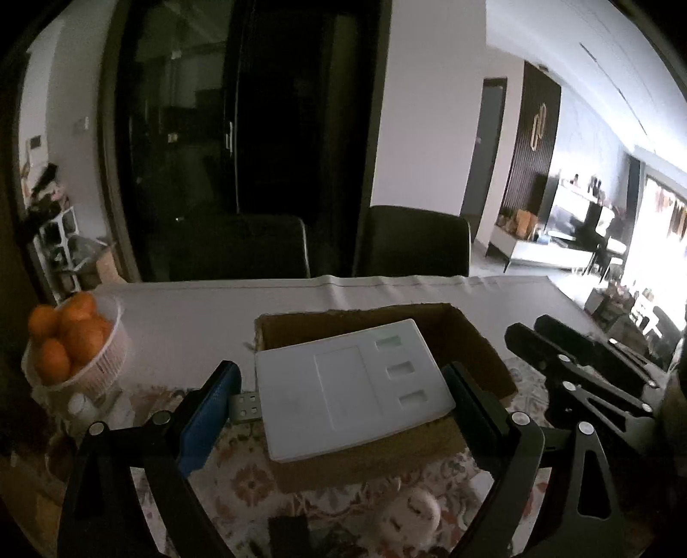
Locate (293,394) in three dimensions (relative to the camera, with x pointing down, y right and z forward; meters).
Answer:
(0.040, -0.018, 0.096)

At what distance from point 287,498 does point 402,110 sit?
147.1 centimetres

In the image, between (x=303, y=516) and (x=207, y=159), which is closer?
(x=303, y=516)

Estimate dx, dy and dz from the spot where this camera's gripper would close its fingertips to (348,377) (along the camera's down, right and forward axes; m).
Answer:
(-0.001, 0.003, -0.030)

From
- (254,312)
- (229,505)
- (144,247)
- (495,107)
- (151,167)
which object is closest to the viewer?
(229,505)

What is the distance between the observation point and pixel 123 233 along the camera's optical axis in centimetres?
117.5

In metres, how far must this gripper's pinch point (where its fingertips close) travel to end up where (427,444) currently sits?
0.137

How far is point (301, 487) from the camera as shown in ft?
0.712

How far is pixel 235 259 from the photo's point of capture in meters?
0.600

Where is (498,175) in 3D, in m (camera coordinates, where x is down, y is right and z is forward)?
(-1.247, 1.693, 2.272)

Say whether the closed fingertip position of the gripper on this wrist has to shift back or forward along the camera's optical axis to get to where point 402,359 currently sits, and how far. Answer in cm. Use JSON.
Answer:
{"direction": "back", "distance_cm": 2.5}

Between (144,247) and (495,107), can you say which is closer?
(144,247)

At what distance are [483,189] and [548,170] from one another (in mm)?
894

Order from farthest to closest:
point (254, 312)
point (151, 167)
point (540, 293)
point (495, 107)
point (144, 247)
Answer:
point (495, 107) → point (144, 247) → point (151, 167) → point (540, 293) → point (254, 312)

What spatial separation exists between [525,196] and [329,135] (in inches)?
91.37

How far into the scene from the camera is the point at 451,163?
1.281m

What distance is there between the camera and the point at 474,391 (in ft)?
0.279

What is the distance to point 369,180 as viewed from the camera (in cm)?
125.7

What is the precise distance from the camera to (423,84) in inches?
38.99

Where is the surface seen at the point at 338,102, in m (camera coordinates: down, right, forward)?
(-1.040, -0.011, 1.180)

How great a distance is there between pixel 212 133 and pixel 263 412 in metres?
1.452

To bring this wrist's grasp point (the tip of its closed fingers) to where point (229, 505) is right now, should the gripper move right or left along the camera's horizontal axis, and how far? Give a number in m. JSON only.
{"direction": "left", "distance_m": 0.126}

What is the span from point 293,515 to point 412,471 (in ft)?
0.501

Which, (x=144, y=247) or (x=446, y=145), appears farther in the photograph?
(x=144, y=247)

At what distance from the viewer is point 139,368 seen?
335 mm

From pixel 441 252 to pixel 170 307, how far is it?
773 millimetres

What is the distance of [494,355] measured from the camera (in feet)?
0.774
